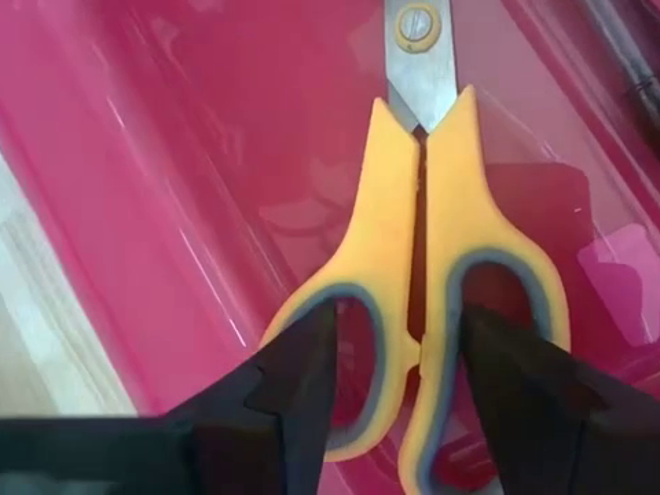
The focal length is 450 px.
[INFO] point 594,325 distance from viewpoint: 0.101 m
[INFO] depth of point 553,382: 0.064 m
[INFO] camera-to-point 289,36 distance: 0.123 m
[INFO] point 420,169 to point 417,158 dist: 0.003 m
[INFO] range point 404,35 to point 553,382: 0.087 m
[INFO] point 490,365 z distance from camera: 0.085 m
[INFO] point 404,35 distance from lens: 0.109 m
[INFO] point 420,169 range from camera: 0.108 m
